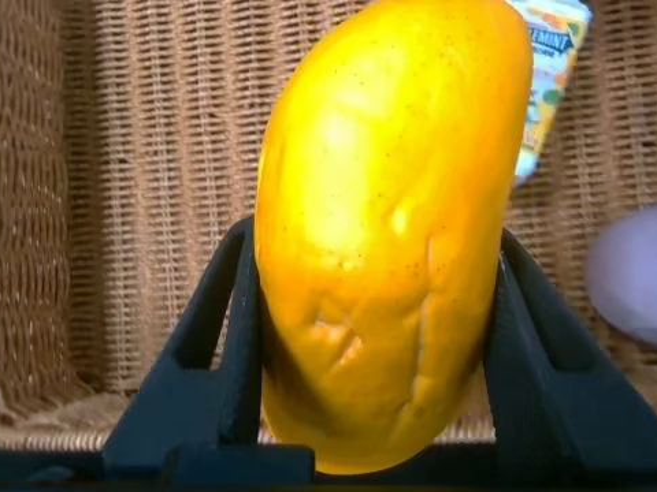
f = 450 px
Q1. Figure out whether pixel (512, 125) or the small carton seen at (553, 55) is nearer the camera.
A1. pixel (512, 125)

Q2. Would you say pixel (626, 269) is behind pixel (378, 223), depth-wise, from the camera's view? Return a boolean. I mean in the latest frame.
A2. true

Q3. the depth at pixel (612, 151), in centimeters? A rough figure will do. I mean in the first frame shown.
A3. approx. 23 centimetres

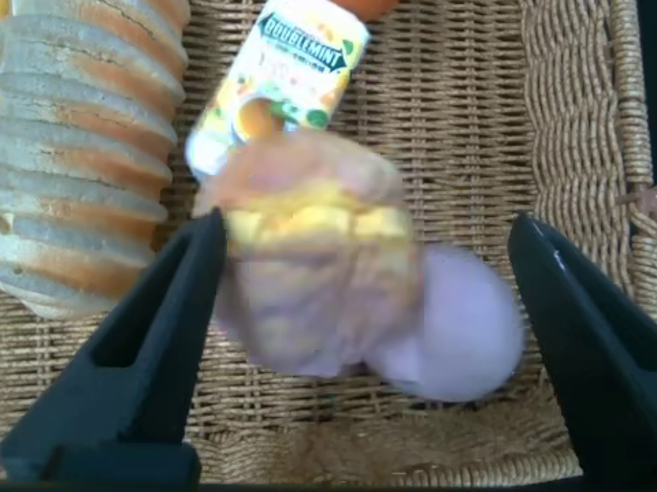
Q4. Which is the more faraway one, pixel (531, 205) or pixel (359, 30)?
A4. pixel (531, 205)

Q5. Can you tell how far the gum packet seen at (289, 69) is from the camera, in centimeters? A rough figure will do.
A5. approx. 17 centimetres

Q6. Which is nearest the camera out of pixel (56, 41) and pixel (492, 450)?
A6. pixel (56, 41)

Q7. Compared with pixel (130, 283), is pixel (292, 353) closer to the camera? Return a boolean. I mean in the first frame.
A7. true

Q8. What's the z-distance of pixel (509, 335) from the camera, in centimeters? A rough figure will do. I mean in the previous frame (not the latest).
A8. approx. 10 centimetres

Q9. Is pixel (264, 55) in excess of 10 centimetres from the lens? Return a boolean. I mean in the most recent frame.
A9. true

